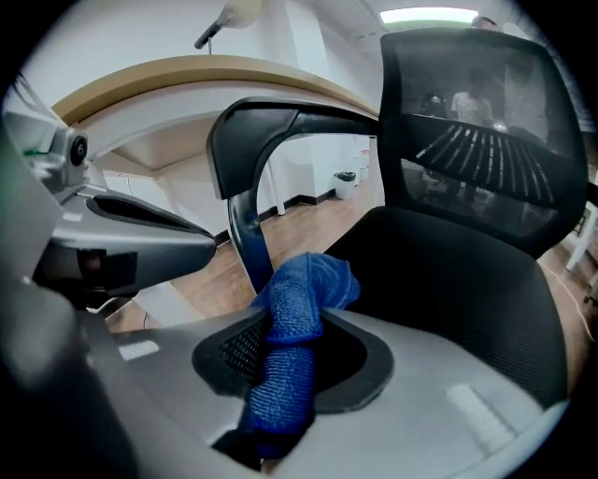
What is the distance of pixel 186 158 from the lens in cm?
75.5

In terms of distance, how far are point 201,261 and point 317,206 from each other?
5.160ft

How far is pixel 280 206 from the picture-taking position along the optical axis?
4.861 feet

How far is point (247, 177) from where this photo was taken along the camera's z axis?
0.361ft

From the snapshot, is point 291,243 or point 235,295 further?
point 291,243

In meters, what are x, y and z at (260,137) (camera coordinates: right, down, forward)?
(-0.031, -0.085, 0.103)

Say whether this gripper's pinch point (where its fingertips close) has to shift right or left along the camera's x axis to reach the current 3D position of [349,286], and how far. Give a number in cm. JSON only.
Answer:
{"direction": "right", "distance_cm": 6.0}

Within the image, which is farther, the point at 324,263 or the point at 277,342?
the point at 324,263

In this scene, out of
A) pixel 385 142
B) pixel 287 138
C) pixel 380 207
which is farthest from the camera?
pixel 380 207

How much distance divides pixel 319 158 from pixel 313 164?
0.112 m

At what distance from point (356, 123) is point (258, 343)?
31.0 cm

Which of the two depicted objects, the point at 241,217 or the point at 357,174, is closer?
the point at 241,217

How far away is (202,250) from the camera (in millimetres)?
91

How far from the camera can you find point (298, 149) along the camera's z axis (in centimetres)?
135.2

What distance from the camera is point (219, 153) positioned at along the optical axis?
0.087 meters

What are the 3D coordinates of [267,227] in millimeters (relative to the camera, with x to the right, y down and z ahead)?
(-279, -102, 1332)

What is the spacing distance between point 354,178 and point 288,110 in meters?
1.730

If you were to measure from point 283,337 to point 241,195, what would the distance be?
109 mm

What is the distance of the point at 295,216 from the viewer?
144.6 centimetres

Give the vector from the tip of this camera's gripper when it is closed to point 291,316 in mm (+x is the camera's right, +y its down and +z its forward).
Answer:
(3, -5, -26)

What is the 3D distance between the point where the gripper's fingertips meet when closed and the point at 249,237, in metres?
0.072

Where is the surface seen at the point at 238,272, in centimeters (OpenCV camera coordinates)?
(-38.9, 22.9, 89.6)

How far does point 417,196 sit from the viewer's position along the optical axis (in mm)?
273

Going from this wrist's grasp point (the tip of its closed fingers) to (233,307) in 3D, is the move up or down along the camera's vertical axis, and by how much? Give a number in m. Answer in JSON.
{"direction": "down", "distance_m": 0.319}

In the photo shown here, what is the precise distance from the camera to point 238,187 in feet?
0.355

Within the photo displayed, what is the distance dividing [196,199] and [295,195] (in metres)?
1.082

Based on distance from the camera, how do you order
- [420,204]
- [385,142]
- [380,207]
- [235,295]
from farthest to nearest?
[235,295], [380,207], [420,204], [385,142]
